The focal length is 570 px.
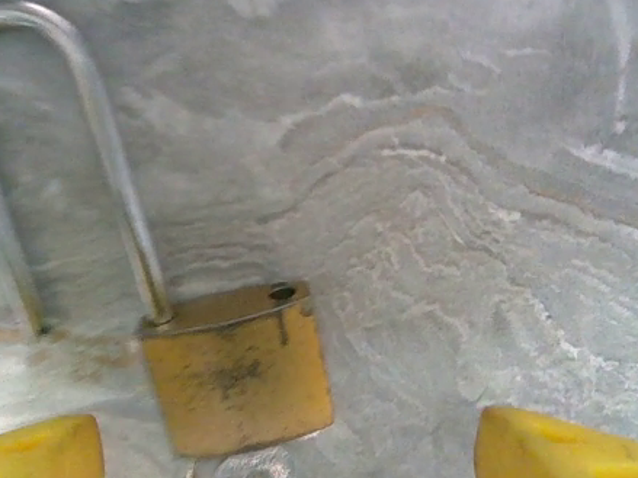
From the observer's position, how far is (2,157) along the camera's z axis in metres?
0.088

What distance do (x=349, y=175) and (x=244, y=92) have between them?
2.3cm

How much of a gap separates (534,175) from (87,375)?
0.295 feet

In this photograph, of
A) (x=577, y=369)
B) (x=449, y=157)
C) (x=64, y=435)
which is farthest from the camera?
(x=577, y=369)

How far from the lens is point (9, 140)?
0.087 meters

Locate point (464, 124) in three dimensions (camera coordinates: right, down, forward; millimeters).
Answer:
(25, -20, 99)

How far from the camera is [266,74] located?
9.1 centimetres

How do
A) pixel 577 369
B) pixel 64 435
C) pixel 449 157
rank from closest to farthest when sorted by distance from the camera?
pixel 64 435
pixel 449 157
pixel 577 369

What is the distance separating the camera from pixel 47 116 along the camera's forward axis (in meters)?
0.087

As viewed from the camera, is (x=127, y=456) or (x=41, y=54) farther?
(x=127, y=456)

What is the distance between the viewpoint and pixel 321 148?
9.6cm

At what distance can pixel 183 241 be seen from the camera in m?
0.098

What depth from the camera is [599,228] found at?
11.1cm

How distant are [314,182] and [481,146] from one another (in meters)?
0.030

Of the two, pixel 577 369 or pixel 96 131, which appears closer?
pixel 96 131

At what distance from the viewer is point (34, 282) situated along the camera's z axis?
0.313ft

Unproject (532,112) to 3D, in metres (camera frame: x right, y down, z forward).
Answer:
(0.037, -0.022, 0.101)

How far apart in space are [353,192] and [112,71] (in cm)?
4.5

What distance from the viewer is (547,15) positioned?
9.5cm

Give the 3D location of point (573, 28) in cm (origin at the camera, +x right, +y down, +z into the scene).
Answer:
(4.3, -3.6, 9.7)

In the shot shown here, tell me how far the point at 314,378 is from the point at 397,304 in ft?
0.075

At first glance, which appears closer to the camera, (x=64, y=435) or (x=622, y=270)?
(x=64, y=435)

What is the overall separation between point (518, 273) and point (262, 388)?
54mm
